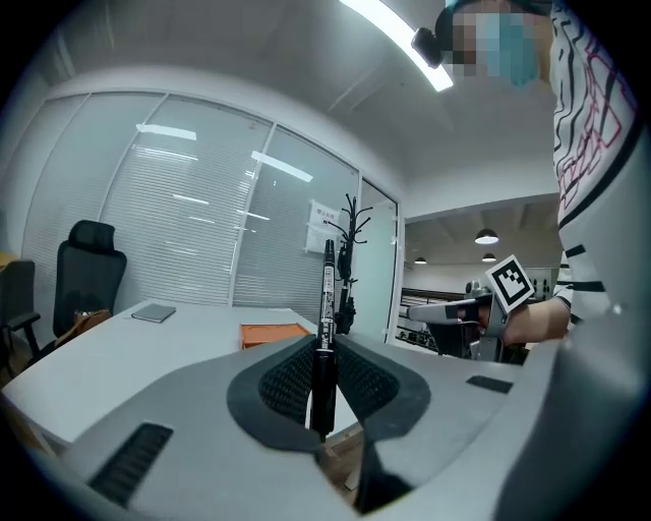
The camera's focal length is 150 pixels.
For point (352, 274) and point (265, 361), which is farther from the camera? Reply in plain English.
In this photo, of point (352, 274) and point (265, 361), the more distant one is point (352, 274).
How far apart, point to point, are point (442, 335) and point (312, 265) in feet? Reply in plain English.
The real-world distance between point (442, 335) and point (312, 265) is approximately 4.0 ft.
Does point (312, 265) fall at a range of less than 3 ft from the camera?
Nope.
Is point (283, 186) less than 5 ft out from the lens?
Yep.
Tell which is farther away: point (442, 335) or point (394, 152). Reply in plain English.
When point (442, 335) and point (394, 152) are compared by camera distance, the farther is point (394, 152).
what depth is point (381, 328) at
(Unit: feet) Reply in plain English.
The depth of point (381, 328) is 6.9 ft.
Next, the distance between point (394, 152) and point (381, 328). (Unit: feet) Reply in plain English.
From point (394, 152) to point (381, 328) it is 10.0 ft.
